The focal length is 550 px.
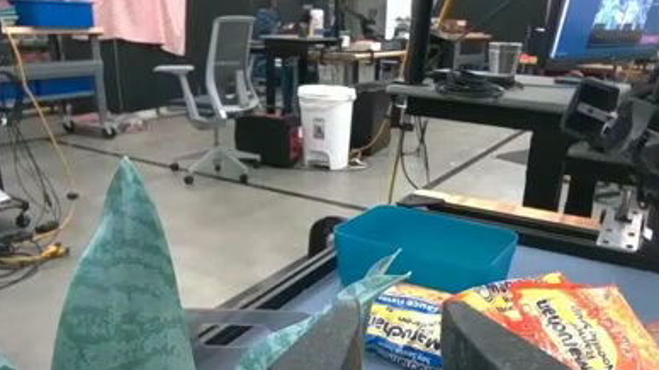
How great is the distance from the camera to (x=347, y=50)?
4.831 m

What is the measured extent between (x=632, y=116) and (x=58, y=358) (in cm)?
52.7

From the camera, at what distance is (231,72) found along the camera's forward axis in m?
3.929

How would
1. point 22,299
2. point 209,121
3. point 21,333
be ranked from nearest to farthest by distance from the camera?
point 21,333, point 22,299, point 209,121

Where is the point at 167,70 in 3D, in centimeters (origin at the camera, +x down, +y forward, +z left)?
(-76.6, 382.6, 109.0)

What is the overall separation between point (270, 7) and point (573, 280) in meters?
4.374

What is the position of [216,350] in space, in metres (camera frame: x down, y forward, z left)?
(0.152, 0.498, 0.103)

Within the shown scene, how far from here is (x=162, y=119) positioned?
229.53 inches

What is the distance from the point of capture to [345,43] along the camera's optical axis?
4.975 m

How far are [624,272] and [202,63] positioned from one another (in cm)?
437.0

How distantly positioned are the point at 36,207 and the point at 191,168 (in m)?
1.062

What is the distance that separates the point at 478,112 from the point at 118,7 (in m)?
4.884

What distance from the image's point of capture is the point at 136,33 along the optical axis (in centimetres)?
530.2

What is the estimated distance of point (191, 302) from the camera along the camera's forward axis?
2310mm

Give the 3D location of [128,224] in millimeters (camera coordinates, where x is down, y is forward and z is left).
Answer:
(16, 222, 80)

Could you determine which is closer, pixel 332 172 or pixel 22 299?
pixel 22 299

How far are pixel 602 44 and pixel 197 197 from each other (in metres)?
2.951

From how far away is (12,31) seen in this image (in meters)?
3.995

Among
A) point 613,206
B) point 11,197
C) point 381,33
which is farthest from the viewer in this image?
point 381,33

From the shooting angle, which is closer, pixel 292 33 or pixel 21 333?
pixel 21 333

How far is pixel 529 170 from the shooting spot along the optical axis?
1181mm

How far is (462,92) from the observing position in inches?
48.87
